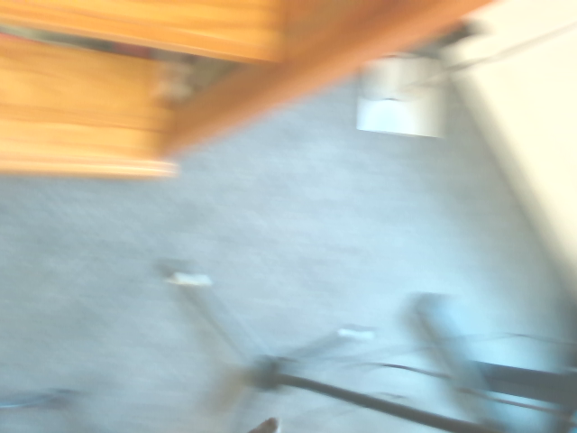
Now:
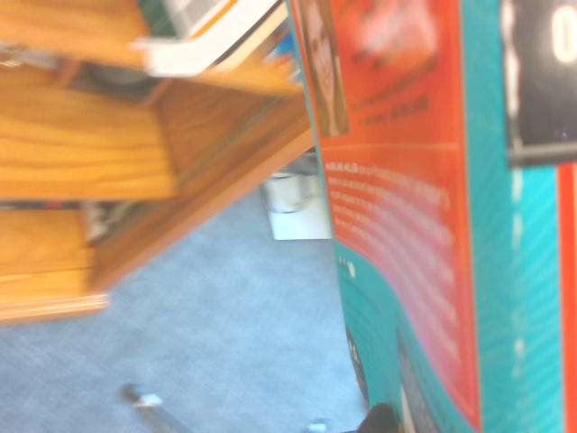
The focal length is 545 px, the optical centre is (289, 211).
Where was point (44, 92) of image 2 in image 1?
out of view
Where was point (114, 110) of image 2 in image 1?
out of view
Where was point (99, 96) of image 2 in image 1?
out of view
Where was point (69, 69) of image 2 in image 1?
out of view
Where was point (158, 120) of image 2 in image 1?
out of view
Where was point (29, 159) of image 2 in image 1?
out of view
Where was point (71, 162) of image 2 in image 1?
out of view
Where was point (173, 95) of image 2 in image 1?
out of view
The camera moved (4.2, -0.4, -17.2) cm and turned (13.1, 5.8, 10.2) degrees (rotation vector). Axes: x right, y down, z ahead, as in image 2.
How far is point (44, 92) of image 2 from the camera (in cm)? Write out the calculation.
In image 1: out of view, so can't triangulate
Estimated depth ≈ 82.0 cm
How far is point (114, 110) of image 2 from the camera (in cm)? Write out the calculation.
In image 1: out of view, so can't triangulate
Estimated depth ≈ 89.1 cm
